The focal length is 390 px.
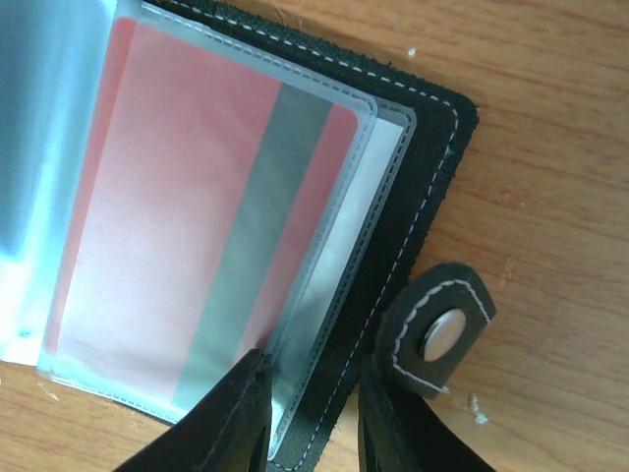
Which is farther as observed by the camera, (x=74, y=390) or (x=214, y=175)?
(x=74, y=390)

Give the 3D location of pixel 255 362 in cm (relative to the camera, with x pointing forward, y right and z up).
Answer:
(7.9, -1.2, -2.6)

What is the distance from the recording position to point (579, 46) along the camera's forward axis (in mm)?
76

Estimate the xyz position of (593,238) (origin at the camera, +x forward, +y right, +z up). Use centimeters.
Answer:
(8.3, 6.1, -0.1)

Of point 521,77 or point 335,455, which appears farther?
point 335,455

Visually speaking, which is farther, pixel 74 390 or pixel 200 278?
pixel 74 390

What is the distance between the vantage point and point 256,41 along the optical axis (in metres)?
0.077

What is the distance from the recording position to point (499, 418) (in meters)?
0.095

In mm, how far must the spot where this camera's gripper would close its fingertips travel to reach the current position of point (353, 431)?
22

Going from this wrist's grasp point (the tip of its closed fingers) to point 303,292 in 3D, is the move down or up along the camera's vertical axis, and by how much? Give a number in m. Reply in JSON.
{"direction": "up", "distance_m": 0.019}

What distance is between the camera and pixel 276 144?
78 millimetres

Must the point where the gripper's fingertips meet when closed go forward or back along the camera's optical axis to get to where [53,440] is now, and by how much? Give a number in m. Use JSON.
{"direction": "forward", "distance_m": 0.021}

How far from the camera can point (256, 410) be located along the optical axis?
0.072m

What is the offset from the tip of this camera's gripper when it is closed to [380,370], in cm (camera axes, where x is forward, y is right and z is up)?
(-1.9, 1.2, 0.5)

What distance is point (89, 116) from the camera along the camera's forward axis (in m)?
0.082

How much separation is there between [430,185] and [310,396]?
0.059 metres

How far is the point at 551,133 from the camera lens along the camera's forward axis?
3.15 inches

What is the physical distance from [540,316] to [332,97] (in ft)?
0.223

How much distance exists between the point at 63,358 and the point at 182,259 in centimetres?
4.6

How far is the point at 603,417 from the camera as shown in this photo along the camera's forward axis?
0.091 metres

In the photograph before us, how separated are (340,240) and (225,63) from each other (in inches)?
1.70

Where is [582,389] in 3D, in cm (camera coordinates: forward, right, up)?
(9.0, 6.4, -3.7)

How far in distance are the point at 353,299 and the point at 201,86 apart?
0.184 ft

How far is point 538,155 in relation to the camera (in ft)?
0.266

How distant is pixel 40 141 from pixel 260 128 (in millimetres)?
50
